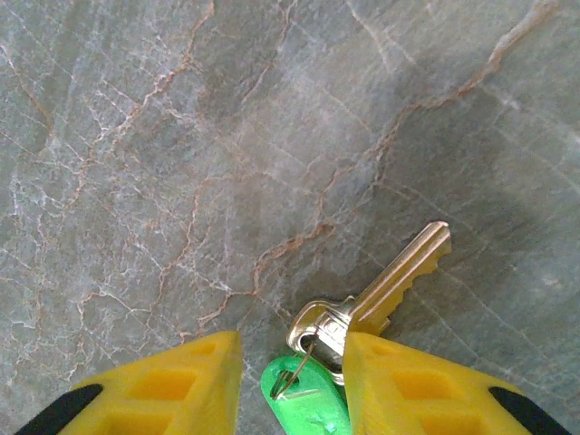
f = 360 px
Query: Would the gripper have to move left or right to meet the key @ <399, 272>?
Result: Right.
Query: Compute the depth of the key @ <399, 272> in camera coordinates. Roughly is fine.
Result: Roughly 0.08 metres.
